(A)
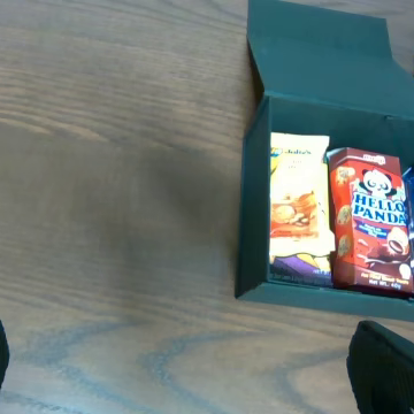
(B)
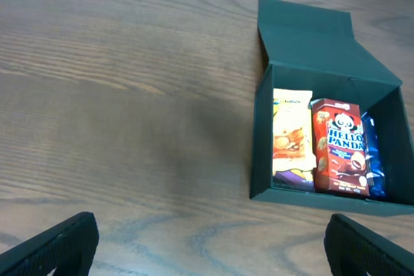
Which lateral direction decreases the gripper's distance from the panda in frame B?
right

